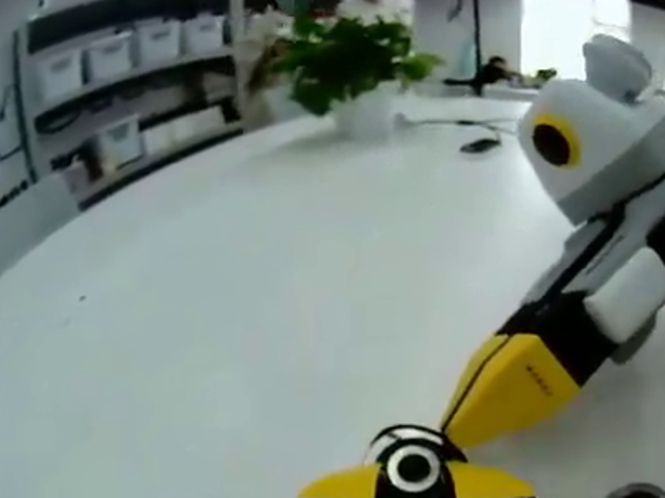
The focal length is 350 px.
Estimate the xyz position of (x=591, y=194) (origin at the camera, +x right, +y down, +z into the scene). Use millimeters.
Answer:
(115, -30, 128)

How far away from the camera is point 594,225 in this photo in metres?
0.137

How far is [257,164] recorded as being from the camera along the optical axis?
0.682 meters

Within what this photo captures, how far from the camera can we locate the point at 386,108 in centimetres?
72.9

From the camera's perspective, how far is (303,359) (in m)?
0.196

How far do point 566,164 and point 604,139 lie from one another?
2.6cm

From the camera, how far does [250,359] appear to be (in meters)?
0.203

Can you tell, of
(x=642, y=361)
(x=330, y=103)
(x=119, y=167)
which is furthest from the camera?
(x=119, y=167)

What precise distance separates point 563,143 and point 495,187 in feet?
0.931

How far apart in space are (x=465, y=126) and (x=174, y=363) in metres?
0.824

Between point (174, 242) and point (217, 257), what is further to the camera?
point (174, 242)

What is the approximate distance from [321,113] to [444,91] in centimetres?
156.0

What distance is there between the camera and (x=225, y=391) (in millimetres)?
183

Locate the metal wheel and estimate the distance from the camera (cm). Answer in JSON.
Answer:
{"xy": [416, 467], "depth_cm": 10.3}

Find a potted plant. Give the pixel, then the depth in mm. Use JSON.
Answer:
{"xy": [346, 55], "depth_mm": 640}

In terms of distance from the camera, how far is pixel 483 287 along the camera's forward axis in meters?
0.225

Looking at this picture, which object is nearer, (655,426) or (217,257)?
(655,426)

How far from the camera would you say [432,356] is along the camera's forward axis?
0.179 m

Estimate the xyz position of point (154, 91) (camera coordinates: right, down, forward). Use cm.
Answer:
(-137.6, -119.7, 221.3)
